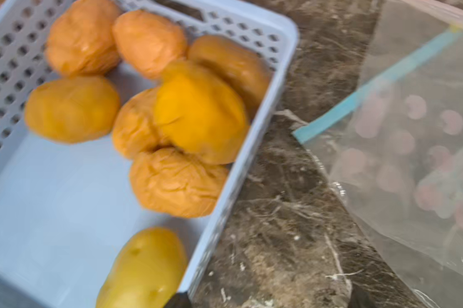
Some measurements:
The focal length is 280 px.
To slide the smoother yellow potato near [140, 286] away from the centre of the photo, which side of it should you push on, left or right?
Right.
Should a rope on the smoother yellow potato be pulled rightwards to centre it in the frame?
Yes.
